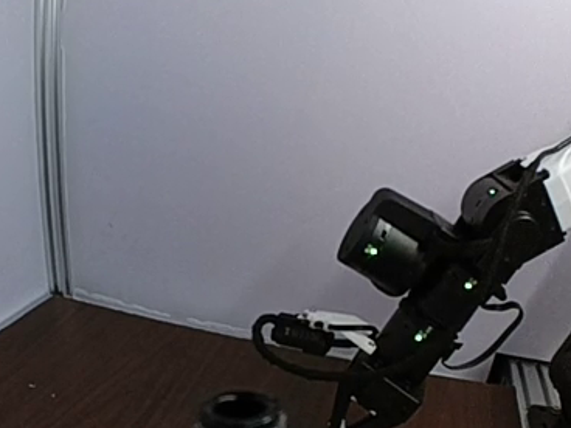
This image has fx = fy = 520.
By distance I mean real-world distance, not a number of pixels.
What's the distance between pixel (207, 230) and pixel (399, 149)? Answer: 30.2 cm
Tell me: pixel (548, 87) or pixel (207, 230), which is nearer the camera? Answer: Pixel (548, 87)
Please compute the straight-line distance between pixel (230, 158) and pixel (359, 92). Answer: 20.2 cm
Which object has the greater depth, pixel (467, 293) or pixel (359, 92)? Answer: Pixel (359, 92)
